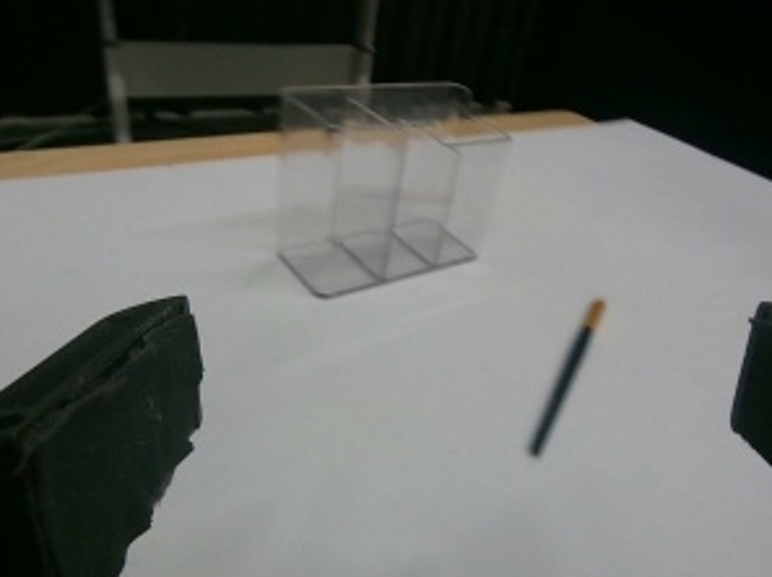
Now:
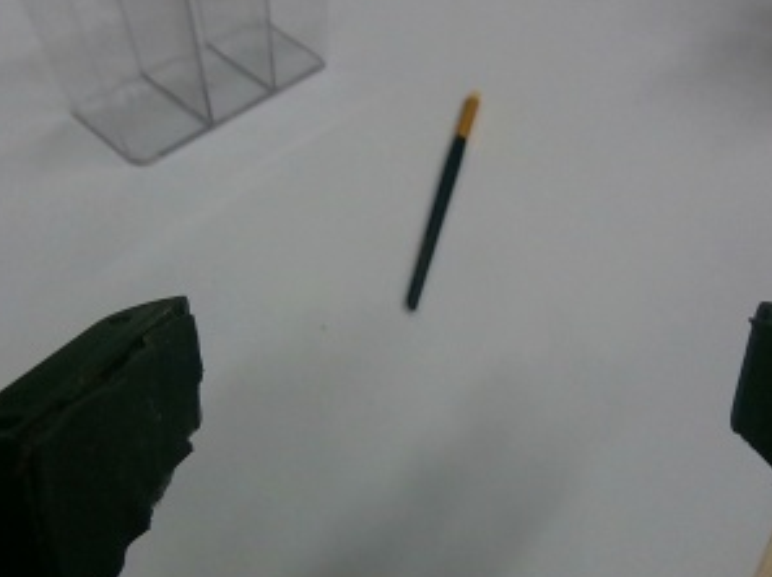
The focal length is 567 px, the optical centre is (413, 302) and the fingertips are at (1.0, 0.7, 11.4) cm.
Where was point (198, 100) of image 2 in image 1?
[377, 262]
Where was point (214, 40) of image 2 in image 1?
[397, 227]
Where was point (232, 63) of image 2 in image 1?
[404, 244]
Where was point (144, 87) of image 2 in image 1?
[332, 247]
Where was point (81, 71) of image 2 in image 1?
[294, 228]
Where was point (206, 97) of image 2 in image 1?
[385, 260]
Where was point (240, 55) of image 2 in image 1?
[413, 240]
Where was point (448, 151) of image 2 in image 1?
[577, 336]
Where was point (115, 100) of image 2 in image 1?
[314, 251]
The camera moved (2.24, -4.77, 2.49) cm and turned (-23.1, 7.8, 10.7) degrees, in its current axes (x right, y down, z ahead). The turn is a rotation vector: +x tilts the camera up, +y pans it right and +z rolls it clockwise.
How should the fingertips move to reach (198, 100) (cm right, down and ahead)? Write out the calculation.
Match in image 1: (377, 262)
Lens distortion: small
Corrected for the turn = (377, 262) rotated by (23.1, -7.8, -10.7) degrees = (257, 26)
Shift in y = 26 - 100 = -74 px
Pixels from centre = 26 - 302 = -276 px
Depth = (focal length * move down - pixels from centre * move ahead) / shift = (567 * (-4.77) - (-276) * 2.49) / (-74) = (-2704.59 - (-687.24)) / (-74) = -2017.35 / (-74) = 27.3 cm
Right of the camera = (x - centre x) * depth / focal length = (198 - 413) * 27.3 / 567 = -10.4 cm
Down from the camera = (y - centre y) * depth / focal length = (100 - 302) * 27.3 / 567 = -9.7 cm
From the fingertips = (right, down, depth) - fingertips = (-10.4, -9.7, 27.3) - (1.0, 0.7, 11.4) = (-11.4, -10.4, 15.9) cm
Between the fingers? no
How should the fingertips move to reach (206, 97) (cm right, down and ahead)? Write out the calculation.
Match in image 1: (385, 260)
Lens distortion: small
Corrected for the turn = (385, 260) rotated by (23.1, -7.8, -10.7) degrees = (266, 22)
Shift in y = 22 - 97 = -75 px
Pixels from centre = 22 - 302 = -280 px
Depth = (focal length * move down - pixels from centre * move ahead) / shift = (567 * (-4.77) - (-280) * 2.49) / (-75) = (-2704.59 - (-697.2)) / (-75) = -2007.39 / (-75) = 26.8 cm
Right of the camera = (x - centre x) * depth / focal length = (206 - 413) * 26.8 / 567 = -9.8 cm
Down from the camera = (y - centre y) * depth / focal length = (97 - 302) * 26.8 / 567 = -9.7 cm
From the fingertips = (right, down, depth) - fingertips = (-9.8, -9.7, 26.8) - (1.0, 0.7, 11.4) = (-10.8, -10.4, 15.4) cm
Between the fingers? no
